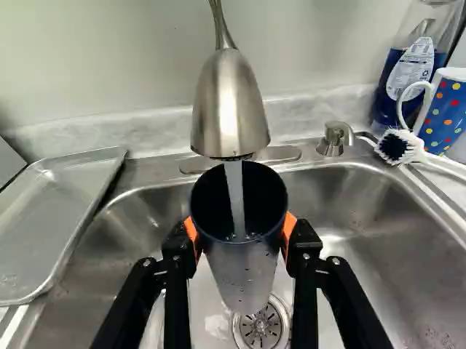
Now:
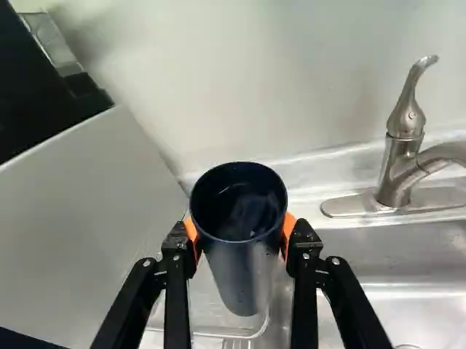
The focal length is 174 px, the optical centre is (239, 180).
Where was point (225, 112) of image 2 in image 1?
[54, 40]
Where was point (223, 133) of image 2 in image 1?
[59, 70]
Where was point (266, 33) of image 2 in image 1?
out of view
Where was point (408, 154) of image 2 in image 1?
hidden
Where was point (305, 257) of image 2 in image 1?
on the gripper
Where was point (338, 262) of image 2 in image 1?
on the gripper
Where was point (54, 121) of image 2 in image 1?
out of view
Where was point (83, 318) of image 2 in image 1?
out of view
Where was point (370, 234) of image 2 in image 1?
hidden
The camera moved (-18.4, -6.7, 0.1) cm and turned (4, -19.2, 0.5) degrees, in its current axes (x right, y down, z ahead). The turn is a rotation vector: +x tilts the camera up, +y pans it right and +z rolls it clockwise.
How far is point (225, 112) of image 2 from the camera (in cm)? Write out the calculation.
Match in image 1: (54, 40)
Lens distortion: too large to triangulate
Depth by eye: about 40.5 cm
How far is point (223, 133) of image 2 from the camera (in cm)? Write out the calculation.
Match in image 1: (59, 70)
Lens distortion: too large to triangulate
Depth by eye: about 43.9 cm
